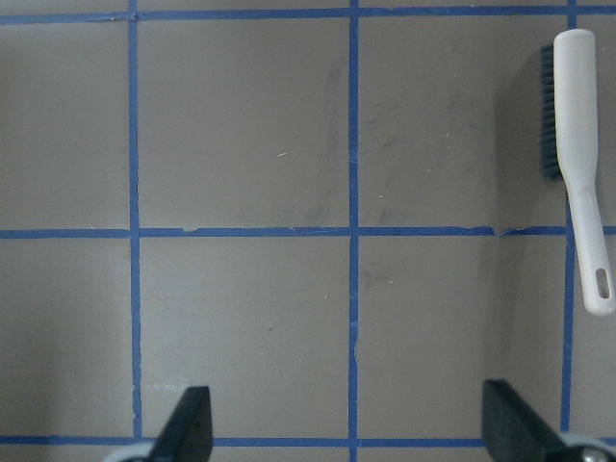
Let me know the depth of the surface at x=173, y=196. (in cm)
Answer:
around 49.7 centimetres
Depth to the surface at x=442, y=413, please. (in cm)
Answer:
around 50.2 centimetres
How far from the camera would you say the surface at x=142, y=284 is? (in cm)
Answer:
around 50.2 centimetres
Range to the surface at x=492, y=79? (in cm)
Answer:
around 48.5 centimetres
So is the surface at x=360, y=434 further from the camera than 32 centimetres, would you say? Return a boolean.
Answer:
true
